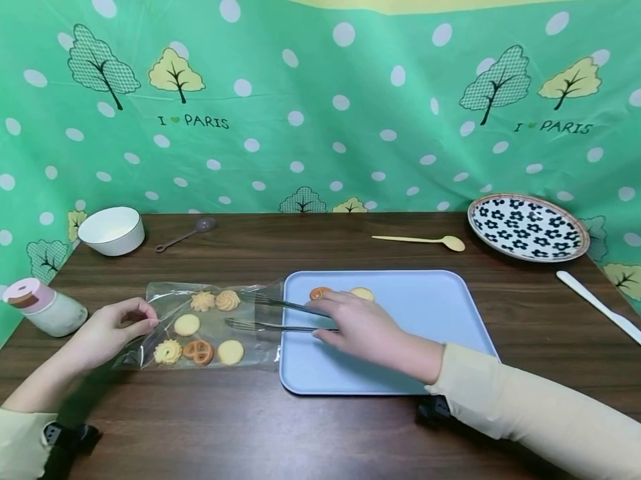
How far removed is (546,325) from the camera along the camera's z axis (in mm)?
507

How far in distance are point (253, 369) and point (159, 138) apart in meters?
0.449

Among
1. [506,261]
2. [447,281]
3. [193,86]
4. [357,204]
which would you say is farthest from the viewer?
[357,204]

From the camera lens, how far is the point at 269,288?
1.717ft

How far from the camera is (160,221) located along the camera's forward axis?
0.673 metres

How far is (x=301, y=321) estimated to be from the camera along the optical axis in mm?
489

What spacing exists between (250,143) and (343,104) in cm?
17.8

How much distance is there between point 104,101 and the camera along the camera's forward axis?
1.561 feet

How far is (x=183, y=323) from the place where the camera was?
49.2cm

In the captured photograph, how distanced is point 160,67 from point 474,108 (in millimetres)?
486

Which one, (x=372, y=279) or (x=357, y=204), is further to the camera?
(x=357, y=204)

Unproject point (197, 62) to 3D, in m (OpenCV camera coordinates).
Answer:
(-0.173, -0.279, 0.429)

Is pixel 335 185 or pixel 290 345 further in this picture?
pixel 335 185

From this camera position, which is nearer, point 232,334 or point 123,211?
point 232,334

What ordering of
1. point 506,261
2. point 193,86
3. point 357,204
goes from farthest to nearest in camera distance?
point 357,204, point 506,261, point 193,86

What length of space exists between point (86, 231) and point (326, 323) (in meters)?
0.479

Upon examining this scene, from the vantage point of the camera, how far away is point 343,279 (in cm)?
54.7

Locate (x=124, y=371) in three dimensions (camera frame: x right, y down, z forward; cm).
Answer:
(-28.4, 21.3, 43.3)

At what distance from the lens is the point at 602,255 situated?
586 mm

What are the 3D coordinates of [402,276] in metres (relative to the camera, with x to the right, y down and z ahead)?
(0.143, 0.071, 0.558)

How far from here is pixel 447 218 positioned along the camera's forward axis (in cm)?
69.0

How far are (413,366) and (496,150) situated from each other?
479 mm

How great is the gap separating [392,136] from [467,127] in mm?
143
